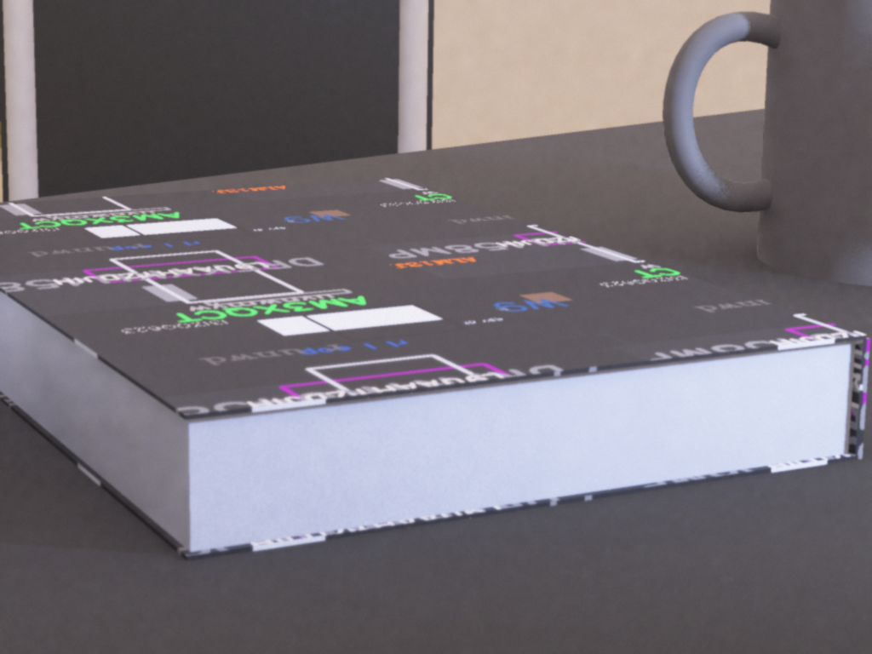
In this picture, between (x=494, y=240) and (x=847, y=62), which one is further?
(x=847, y=62)

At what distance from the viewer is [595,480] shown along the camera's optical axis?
0.438 meters

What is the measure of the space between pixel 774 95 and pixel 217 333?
0.284 metres

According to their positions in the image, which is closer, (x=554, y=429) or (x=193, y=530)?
(x=193, y=530)

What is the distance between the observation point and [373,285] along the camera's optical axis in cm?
50.5

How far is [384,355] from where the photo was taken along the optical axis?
43.6 centimetres

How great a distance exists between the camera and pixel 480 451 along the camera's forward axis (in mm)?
423

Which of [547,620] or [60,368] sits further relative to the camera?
[60,368]

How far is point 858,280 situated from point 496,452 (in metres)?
0.265

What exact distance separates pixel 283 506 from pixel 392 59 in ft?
5.391

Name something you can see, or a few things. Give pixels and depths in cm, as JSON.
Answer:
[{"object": "mug", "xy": [799, 134], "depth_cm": 66.3}]

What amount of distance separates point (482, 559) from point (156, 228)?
20.9cm

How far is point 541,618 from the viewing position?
0.369 meters

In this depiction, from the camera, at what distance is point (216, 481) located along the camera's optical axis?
0.397 m

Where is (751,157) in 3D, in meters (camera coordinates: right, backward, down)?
(0.142, -0.924, -0.076)

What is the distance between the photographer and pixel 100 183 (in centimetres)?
200.8

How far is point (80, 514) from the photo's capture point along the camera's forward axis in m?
0.421

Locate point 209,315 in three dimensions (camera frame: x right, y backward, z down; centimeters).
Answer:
(-5.2, -47.0, -0.3)
